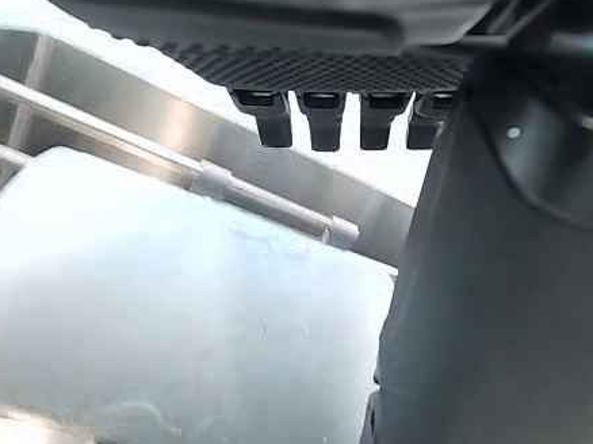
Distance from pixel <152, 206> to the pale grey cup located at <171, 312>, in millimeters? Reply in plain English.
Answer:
Measured in 3D, the distance from the pale grey cup located at <171, 312> to pixel <152, 206> is 37 mm.
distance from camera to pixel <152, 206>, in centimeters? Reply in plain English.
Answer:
The z-distance from the camera to pixel <152, 206> is 14.5 cm.
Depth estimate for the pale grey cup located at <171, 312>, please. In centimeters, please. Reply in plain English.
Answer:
The pale grey cup located at <171, 312> sits 13.1 cm from the camera.
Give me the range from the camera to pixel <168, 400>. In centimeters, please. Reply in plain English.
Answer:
From the lens, pixel <168, 400> is about 13.0 cm away.
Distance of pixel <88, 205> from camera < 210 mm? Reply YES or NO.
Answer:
YES.
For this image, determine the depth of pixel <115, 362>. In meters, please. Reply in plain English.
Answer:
Seen from the camera, pixel <115, 362> lies at a depth of 0.129 m.
